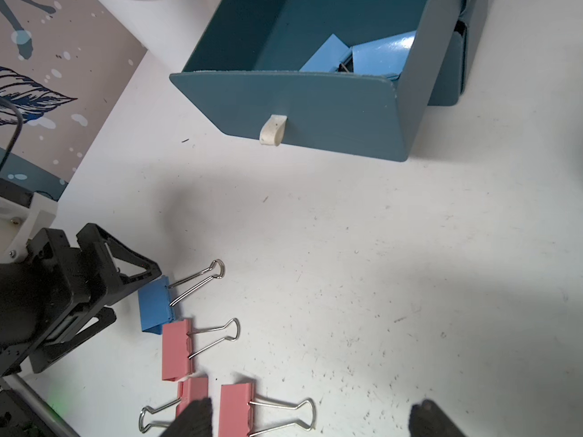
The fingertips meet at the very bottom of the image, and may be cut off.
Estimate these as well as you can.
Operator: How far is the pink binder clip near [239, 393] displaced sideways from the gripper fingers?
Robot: The left-right offset of the pink binder clip near [239, 393] with respect to the end effector is 6 centimeters to the left.
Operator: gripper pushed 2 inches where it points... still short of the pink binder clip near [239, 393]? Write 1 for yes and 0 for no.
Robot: 1
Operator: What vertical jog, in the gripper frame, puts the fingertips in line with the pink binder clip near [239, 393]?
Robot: The up/down move of the end effector in its own frame that lines it up with the pink binder clip near [239, 393] is 13 centimeters down.
